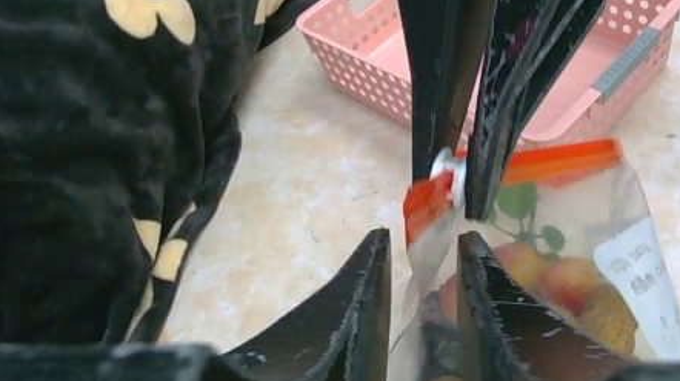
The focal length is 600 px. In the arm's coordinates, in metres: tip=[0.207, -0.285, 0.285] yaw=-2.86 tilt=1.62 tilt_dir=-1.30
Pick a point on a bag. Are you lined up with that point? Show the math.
Bag: pixel (548, 238)
Where the gripper would land if lowered straight down: (431, 260)
Gap right in the picture: about 0.029 m
Gap up in the picture: about 0.021 m
Picture right, in the arm's axes = (cos(yaw), sin(yaw)) = (cos(-2.86), sin(-2.86)) = (-0.961, -0.278)
Picture up, in the arm's axes = (-sin(yaw), cos(yaw)) = (0.278, -0.961)
Move = gap right * picture right + gap up * picture up = 0.029 * (-0.961, -0.278) + 0.021 * (0.278, -0.961) = (-0.022, -0.028) m
Goal = tip + move = (0.207, -0.285) + (-0.022, -0.028) = (0.185, -0.313) m
Length of the move = sqrt((-0.022)^2 + (-0.028)^2) = 0.036 m
Lined up (within 0.02 m)? 0.036 >= 0.02, so no
